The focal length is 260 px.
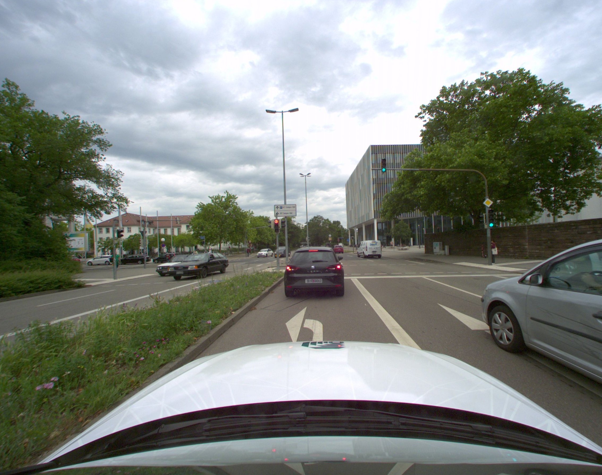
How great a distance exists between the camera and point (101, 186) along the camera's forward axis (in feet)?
87.5

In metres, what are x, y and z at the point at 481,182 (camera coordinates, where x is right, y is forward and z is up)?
(12.24, 16.67, 3.70)

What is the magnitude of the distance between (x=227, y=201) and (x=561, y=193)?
47.4 m

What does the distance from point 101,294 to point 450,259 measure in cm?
2234

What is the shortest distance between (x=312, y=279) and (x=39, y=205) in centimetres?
2849

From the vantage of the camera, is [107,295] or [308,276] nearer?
[308,276]

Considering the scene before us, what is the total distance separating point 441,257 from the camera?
2247cm

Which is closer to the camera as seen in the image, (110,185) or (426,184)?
(426,184)

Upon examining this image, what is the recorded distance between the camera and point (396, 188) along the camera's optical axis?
24.8m

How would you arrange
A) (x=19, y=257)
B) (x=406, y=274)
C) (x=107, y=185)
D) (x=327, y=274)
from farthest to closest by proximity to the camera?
(x=107, y=185) → (x=19, y=257) → (x=406, y=274) → (x=327, y=274)

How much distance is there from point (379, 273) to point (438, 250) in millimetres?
17119

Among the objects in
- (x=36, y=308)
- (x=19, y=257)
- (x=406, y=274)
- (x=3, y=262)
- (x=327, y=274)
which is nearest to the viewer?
(x=327, y=274)

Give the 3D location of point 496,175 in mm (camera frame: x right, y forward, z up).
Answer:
(13430, 16758, 4190)

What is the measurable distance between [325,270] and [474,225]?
68.1ft

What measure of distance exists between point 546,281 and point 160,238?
7151 centimetres

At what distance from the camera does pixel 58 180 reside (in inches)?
1078

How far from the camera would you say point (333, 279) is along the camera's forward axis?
6.92 metres

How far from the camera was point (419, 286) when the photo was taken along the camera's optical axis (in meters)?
8.53

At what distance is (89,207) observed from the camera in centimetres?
2832

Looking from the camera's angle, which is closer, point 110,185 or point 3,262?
point 3,262

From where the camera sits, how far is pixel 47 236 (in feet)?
68.2

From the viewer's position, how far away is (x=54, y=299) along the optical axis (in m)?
10.1

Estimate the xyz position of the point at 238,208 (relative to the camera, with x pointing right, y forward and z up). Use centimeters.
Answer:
(-1149, 4975, 541)
